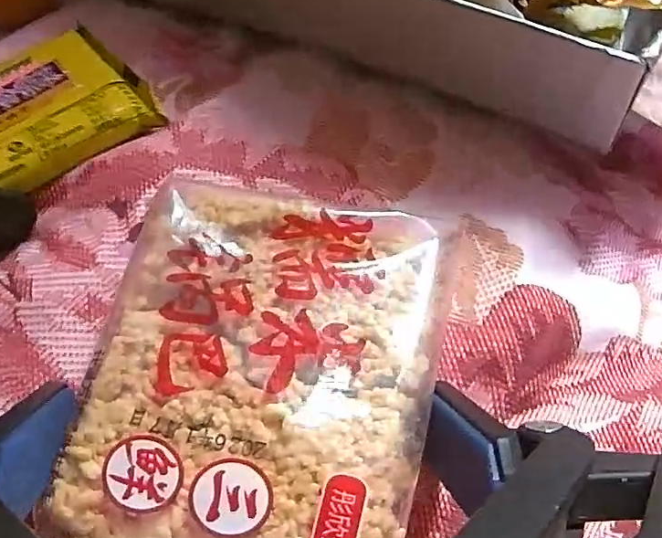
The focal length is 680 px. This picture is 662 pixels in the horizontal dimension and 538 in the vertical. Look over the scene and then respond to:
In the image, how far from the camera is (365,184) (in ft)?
0.670

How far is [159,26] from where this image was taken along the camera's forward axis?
23.3 centimetres

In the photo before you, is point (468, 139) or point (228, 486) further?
point (468, 139)

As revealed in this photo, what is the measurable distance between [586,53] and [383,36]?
0.064 meters

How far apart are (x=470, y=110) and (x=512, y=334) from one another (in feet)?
0.267

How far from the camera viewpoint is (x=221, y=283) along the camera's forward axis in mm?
138

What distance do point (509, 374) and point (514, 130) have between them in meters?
0.087

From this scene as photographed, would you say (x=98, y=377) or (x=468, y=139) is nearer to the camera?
(x=98, y=377)

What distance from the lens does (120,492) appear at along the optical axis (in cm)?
11.3

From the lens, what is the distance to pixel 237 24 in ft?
0.753

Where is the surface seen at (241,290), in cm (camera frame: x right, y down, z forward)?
(-1.8, 0.4, 13.7)

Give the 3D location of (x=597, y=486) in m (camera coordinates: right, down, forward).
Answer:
(0.039, 0.031, 0.089)

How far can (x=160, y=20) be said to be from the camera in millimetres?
235

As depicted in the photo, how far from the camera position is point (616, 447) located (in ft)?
0.531

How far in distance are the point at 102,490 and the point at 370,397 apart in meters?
0.052

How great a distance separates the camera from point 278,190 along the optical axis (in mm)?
199

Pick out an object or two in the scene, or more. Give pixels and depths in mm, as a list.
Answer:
- rice cracker bag (249, 386): 126 mm

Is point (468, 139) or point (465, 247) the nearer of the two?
point (465, 247)
